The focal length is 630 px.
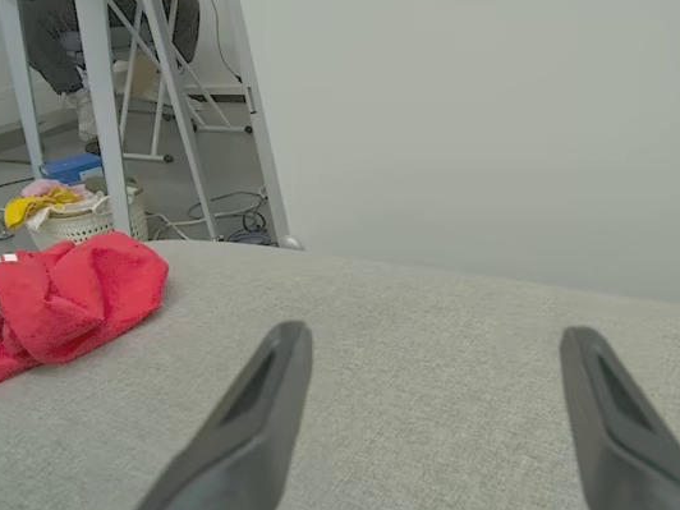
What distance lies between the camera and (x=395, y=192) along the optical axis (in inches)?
31.00

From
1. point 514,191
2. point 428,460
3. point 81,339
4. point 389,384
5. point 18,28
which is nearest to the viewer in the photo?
point 428,460

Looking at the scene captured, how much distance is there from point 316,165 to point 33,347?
0.50 meters

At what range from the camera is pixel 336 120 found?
79.5 cm

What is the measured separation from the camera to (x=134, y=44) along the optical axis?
2592 mm

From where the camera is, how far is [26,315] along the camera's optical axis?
417 mm

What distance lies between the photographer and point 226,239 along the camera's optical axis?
65.58 inches

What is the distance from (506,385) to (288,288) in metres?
0.21

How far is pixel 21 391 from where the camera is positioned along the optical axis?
16.52 inches

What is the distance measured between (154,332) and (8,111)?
10.380 feet

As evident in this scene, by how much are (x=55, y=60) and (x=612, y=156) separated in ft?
7.73

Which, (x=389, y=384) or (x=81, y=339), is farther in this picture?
(x=81, y=339)

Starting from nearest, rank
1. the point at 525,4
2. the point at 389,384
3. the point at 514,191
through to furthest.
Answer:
the point at 389,384 < the point at 525,4 < the point at 514,191

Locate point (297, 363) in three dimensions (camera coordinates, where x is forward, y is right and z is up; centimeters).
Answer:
(10.3, -0.7, -1.8)

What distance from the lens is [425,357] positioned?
0.37 m

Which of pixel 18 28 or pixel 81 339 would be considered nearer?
pixel 81 339

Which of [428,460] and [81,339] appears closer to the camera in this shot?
[428,460]

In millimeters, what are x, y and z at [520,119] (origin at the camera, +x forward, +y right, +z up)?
(647, 189, 142)

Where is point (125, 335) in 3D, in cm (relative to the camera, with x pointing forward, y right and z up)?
(46.2, -15.0, -5.8)

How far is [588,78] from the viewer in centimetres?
58.7

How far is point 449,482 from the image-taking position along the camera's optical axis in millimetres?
276

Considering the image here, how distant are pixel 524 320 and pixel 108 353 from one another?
11.05 inches

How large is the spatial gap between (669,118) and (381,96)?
0.32 meters
